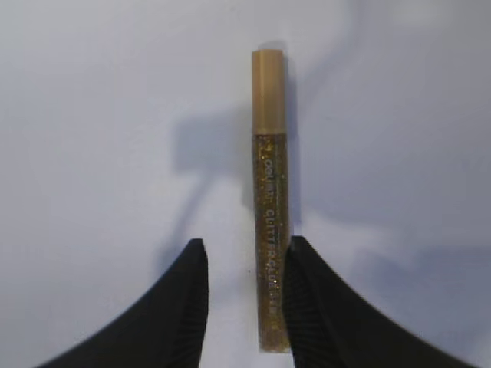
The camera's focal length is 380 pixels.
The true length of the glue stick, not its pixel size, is 12.7 cm.
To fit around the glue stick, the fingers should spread 1.4 cm.
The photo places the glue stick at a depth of 15.6 cm.
